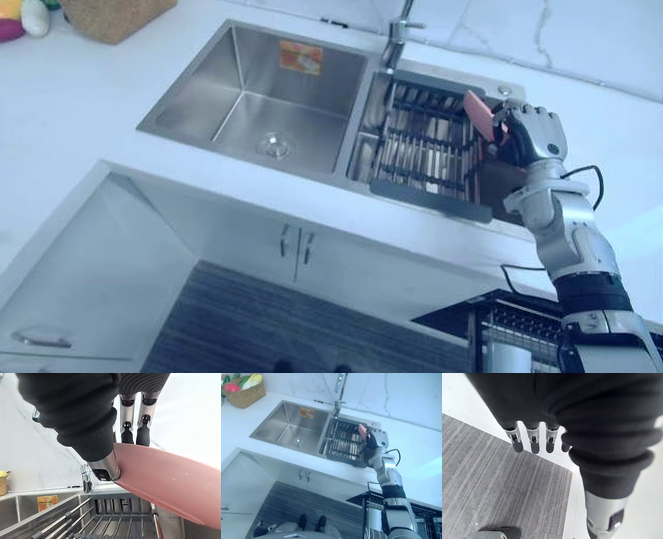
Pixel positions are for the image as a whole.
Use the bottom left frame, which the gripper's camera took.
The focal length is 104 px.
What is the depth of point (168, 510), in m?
0.090
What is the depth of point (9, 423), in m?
0.655
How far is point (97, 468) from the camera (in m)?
0.090
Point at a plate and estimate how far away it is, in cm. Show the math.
Pixel: (169, 482)
Edge pixels: (159, 506), (179, 455)
Size in the image = √((179 - 159)² + (506 - 455)²) = 55 px
Physical size ≈ 5.0 cm
Depth = focal length · physical size / size in the image = 104 · 5.0 / 55 = 9.5 cm
